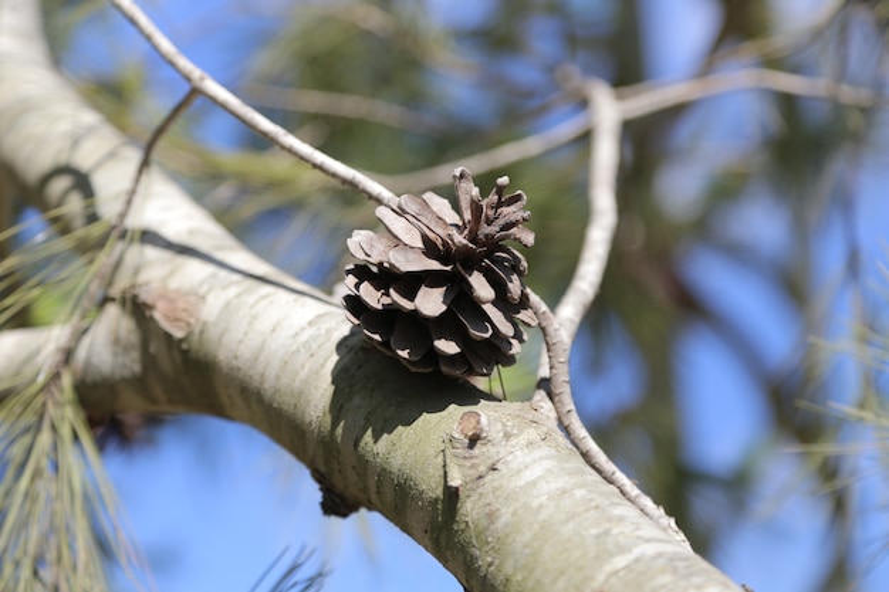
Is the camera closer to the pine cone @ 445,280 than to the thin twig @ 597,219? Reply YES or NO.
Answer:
YES
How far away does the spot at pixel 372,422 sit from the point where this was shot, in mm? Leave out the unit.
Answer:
520
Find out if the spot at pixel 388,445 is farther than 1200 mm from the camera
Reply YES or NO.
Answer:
NO
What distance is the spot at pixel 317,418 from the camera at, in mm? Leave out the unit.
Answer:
538
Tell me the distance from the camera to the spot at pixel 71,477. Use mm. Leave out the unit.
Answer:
589
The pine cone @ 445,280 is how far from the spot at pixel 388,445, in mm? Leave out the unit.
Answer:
56
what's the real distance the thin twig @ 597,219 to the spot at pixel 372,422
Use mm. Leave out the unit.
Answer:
148
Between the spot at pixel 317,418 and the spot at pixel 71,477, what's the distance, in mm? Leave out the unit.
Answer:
111
